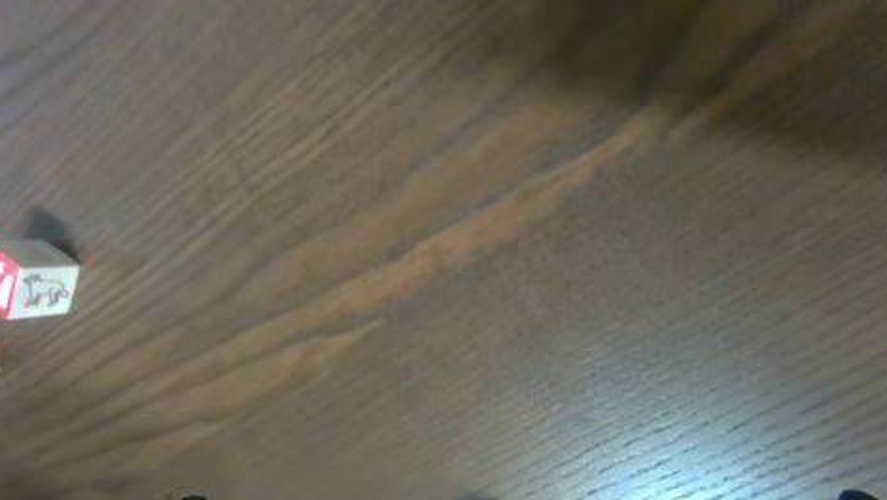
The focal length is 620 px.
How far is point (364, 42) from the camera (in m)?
0.251
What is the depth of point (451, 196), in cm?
24.8
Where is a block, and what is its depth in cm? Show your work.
Position in the image: (23, 275)
Edges: (24, 241), (24, 317)
Apparent span = 317 − 241 = 76 px
True span ≈ 3.8 cm
Distance = focal length × true span ÷ apparent span = 620 × 3.8 ÷ 76 = 31.0 cm
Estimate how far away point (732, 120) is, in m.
0.212
